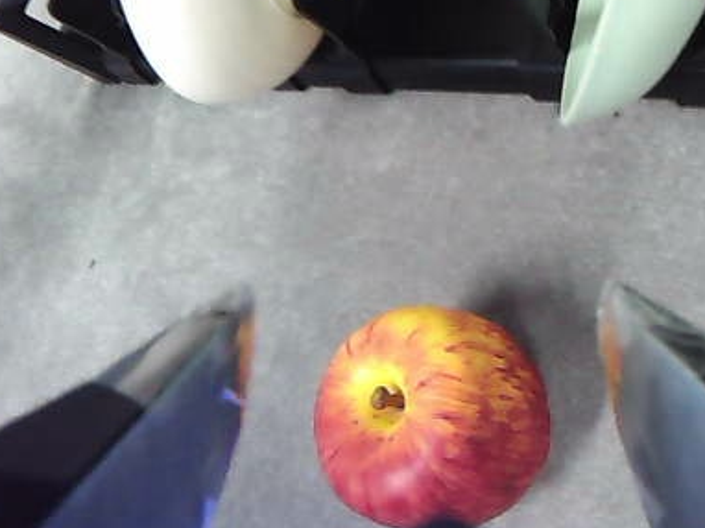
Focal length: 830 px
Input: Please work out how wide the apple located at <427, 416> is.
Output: 7.7 cm
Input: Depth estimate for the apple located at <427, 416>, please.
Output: 24.7 cm
